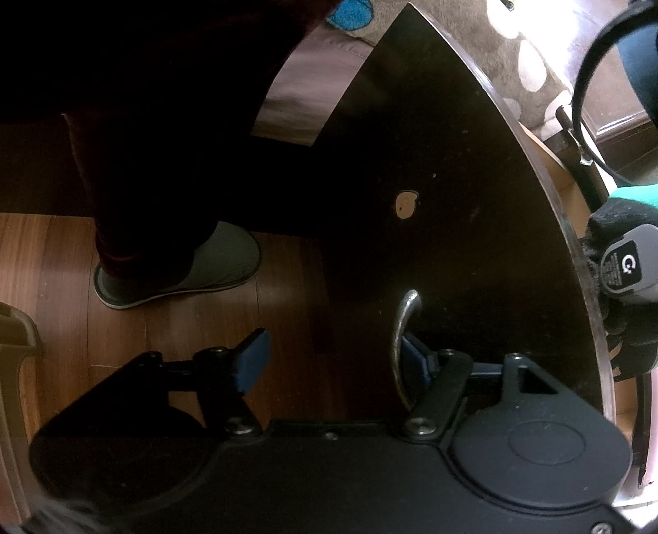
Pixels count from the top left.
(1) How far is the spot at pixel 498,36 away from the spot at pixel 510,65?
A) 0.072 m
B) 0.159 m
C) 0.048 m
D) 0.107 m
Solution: C
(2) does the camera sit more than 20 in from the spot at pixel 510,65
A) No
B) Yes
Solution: A
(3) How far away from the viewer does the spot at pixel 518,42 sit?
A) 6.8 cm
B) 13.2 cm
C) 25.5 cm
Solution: C
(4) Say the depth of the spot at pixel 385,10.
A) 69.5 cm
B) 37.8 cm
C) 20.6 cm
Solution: C
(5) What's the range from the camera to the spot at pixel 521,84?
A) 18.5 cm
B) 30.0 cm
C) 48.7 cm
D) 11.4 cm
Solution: B
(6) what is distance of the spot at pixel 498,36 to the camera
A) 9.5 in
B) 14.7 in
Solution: A
